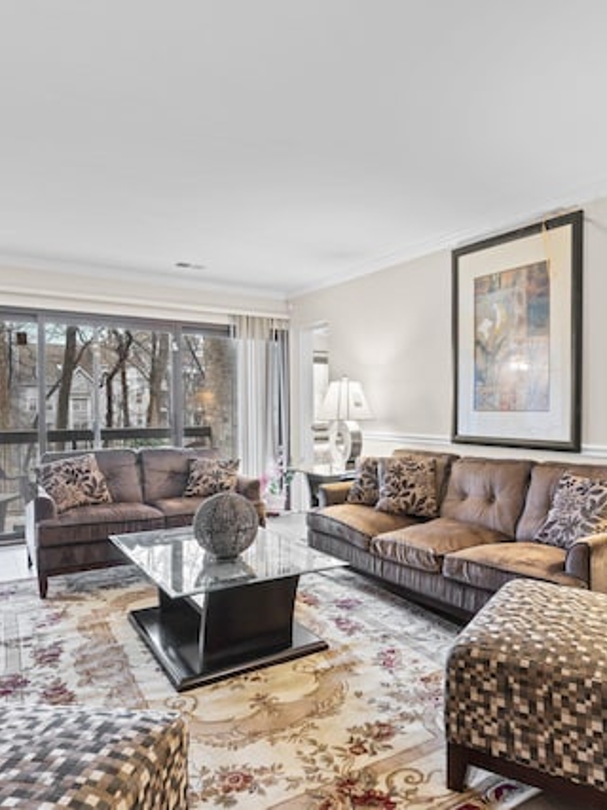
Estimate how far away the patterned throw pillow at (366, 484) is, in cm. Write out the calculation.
Opposite edges: (369, 456), (361, 504)
True span: about 34.7 cm
Span in pixels = sqrt((369 - 361)^2 + (504 - 456)^2) = 49 px
Focal length: about 580 px
Depth = focal length * true span / span in pixels = 580 * 34.7 / 49 = 410.7 cm
